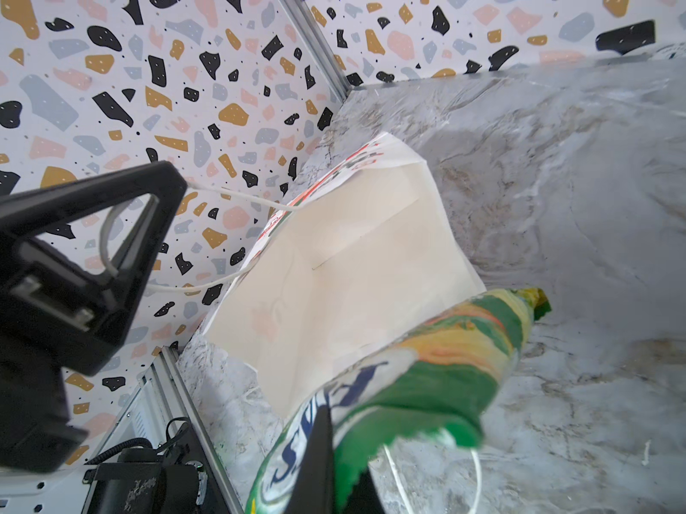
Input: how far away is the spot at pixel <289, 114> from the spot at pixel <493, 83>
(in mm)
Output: 433
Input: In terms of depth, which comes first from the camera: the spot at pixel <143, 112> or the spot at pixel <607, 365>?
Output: spot at pixel <607, 365>
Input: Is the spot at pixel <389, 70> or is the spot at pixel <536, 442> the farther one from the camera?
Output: spot at pixel <389, 70>
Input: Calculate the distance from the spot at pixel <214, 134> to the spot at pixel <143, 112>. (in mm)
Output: 125
